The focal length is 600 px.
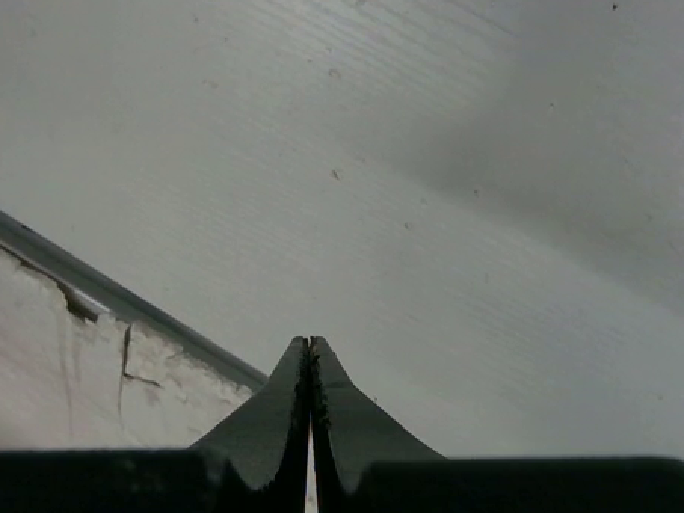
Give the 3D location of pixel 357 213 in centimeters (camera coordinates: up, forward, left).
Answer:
(1.6, 22.1, -0.5)

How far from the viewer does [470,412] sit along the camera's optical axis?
0.24m

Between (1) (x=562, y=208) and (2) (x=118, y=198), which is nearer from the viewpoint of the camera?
(1) (x=562, y=208)

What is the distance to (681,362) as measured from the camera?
0.649 feet

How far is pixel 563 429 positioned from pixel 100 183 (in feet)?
0.73

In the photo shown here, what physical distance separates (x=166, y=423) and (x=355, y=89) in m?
0.21

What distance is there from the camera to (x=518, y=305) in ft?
0.69

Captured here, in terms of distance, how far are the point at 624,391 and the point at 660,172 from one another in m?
0.08

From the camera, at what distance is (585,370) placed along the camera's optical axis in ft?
0.70

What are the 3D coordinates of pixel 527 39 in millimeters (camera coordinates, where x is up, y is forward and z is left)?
(62, 172, -53)

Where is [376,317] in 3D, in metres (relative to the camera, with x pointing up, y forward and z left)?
(-0.025, 0.239, -0.014)

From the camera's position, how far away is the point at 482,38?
17.6 centimetres

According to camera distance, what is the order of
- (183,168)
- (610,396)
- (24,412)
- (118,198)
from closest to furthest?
(610,396) → (183,168) → (118,198) → (24,412)

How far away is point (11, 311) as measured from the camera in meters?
0.33

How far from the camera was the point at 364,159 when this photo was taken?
0.21m

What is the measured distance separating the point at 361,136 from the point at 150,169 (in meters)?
0.10

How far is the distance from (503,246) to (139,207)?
0.16m

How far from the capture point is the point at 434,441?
0.847ft

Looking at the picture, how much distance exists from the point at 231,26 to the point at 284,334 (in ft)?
0.42

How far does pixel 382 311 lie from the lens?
23.7cm

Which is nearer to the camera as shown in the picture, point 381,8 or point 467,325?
point 381,8

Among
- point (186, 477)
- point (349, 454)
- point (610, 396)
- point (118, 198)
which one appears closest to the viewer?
point (186, 477)

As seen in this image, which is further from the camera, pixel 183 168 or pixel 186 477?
pixel 183 168
